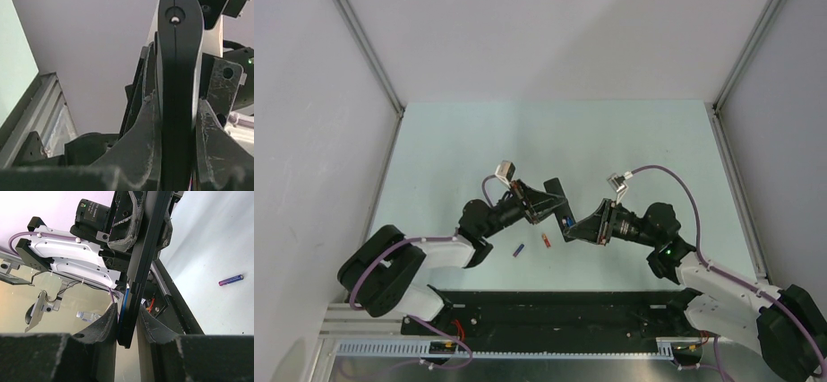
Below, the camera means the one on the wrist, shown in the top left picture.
the remote at pixel (179, 69) range from camera	90 mm
point (244, 90) distance from the remote at pixel (179, 69)	247 mm
range to point (0, 54)	553 mm
point (8, 26) camera distance	598 mm
point (244, 90) distance from lens	316 mm
measured depth of point (93, 50)	762 mm
distance from point (93, 50) to point (0, 54)	244 mm
